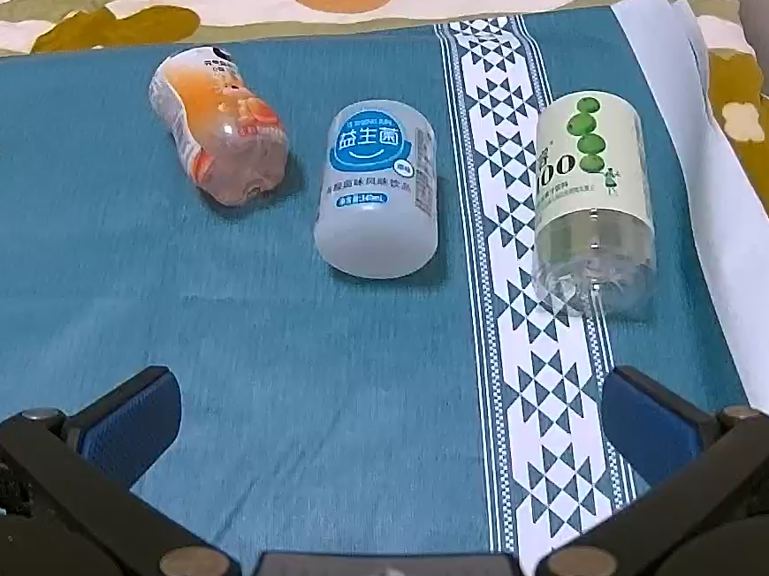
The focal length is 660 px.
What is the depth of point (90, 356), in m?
0.304
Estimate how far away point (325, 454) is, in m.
0.281
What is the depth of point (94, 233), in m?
0.356
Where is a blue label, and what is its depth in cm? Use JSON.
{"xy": [373, 142], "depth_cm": 31.7}
